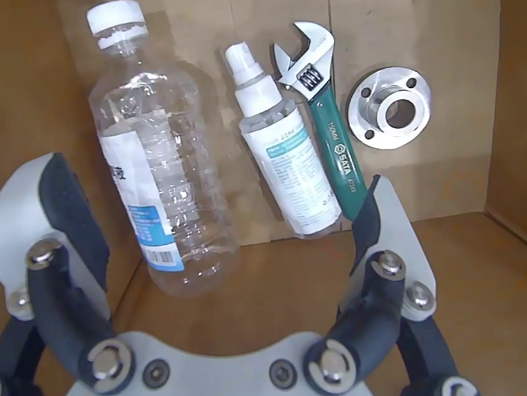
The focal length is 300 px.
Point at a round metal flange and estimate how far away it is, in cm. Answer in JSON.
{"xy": [391, 104], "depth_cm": 18.7}
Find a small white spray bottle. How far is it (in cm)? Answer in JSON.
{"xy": [274, 131], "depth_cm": 18.1}
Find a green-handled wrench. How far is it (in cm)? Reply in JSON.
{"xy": [307, 74], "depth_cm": 19.6}
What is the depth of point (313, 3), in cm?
19.0
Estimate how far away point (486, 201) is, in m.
0.227
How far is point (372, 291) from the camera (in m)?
0.077
